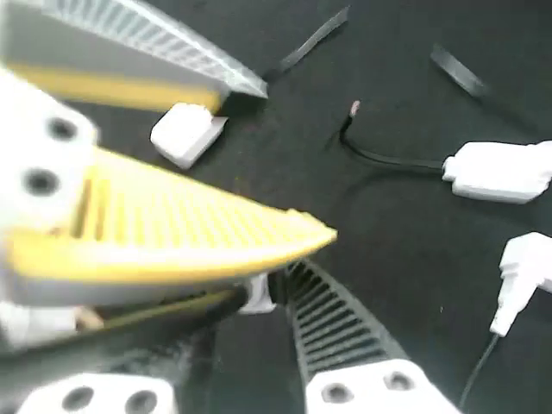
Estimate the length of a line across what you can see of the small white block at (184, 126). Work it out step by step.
True size: about 3.5 cm
Opposite edges: (168, 111), (207, 148)
Apparent size = sqrt((207 - 168)^2 + (148 - 111)^2) = 54 px
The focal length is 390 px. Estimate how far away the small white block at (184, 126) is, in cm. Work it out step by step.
Distance = focal length * true size / apparent size = 390 * 3.5 / 54 = 25.3 cm
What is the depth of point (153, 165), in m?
0.267
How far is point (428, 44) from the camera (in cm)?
30.5
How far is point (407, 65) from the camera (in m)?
0.298
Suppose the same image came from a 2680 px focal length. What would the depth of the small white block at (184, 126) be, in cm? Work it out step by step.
Distance = focal length * true size / apparent size = 2680 * 3.5 / 54 = 173.7 cm
